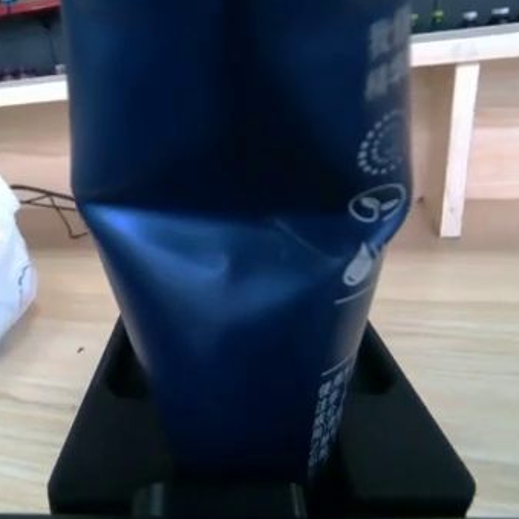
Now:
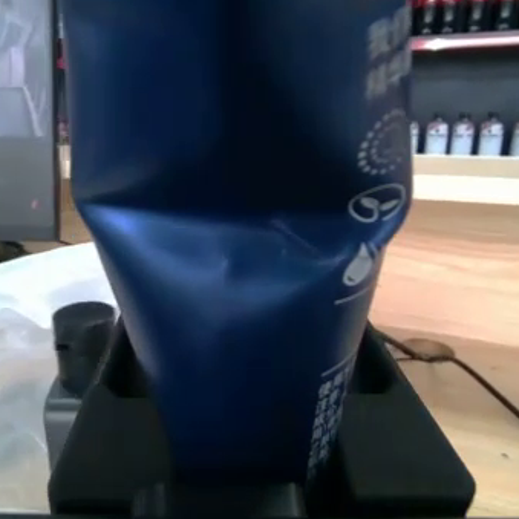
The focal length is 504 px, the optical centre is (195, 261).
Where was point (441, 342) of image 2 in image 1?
hidden
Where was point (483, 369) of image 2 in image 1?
hidden
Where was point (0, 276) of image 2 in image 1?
out of view
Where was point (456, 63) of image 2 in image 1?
out of view
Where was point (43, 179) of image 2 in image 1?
out of view
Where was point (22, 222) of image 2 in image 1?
out of view
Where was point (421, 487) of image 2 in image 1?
on the gripper
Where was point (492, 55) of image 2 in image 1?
out of view
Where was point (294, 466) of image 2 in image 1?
on the gripper
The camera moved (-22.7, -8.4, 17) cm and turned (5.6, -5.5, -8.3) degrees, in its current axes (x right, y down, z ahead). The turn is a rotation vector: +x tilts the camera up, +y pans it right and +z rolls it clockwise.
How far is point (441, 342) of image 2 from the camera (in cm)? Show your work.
Same point in image 1: hidden, so can't triangulate
Depth ≈ 48.9 cm
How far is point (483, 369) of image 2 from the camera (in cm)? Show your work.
Same point in image 1: hidden, so can't triangulate
Depth ≈ 44.2 cm
